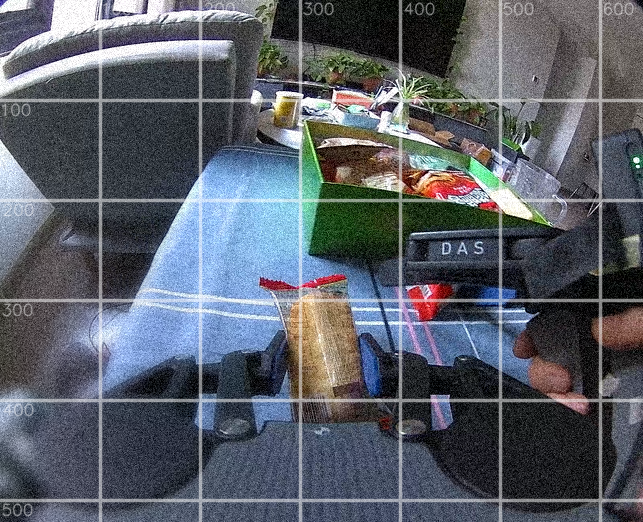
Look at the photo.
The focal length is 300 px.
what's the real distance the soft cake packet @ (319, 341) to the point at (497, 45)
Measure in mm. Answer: 3419
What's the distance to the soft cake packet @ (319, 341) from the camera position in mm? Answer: 132
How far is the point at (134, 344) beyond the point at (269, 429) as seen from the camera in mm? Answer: 97
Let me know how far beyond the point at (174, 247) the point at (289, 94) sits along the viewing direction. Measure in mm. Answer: 591
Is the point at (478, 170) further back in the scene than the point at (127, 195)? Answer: Nope.
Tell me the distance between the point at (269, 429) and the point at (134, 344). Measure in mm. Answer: 142
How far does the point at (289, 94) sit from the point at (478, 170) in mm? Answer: 664
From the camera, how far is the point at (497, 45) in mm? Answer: 1992
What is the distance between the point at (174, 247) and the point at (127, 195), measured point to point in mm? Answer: 509
